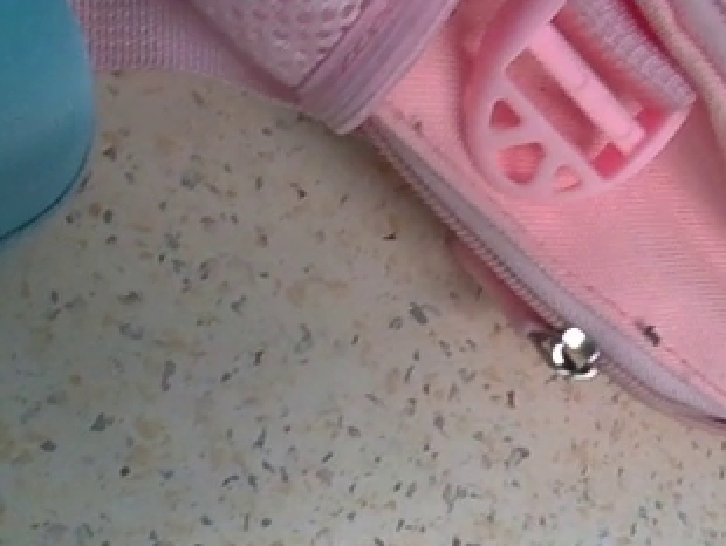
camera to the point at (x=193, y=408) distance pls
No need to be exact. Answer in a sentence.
That's 6 in.

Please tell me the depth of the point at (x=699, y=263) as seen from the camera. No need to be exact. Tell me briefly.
6 in from the camera.

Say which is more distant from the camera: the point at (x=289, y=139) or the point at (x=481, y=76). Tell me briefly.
Looks like the point at (x=289, y=139).

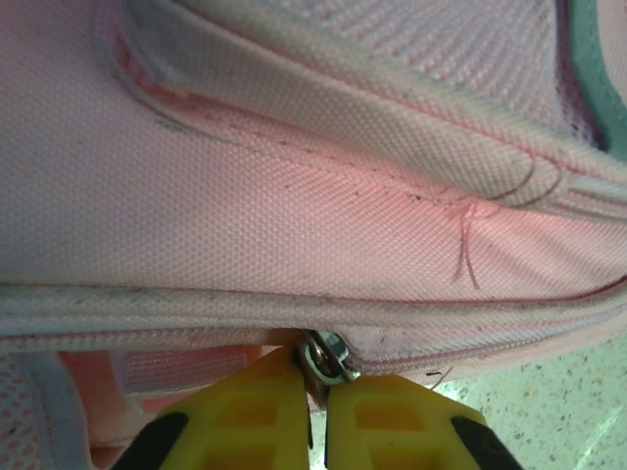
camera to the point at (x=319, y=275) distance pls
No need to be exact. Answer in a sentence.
That's 3 in.

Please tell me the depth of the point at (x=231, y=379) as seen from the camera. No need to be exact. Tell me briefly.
3 in from the camera.

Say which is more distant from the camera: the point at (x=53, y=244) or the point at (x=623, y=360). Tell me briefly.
Looks like the point at (x=623, y=360).

